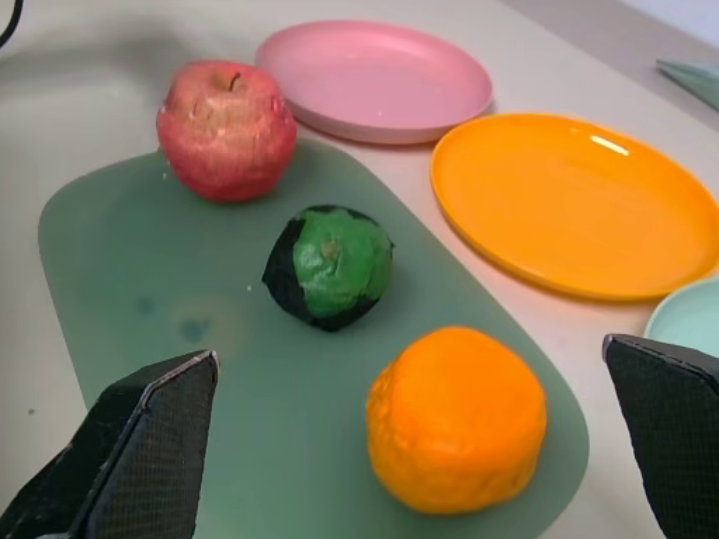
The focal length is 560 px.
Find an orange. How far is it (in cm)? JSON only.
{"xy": [457, 409], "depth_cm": 20.3}
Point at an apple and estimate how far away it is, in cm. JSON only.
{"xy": [226, 128], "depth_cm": 29.8}
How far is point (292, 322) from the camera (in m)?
0.29
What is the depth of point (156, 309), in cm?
29.0
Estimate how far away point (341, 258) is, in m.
0.25
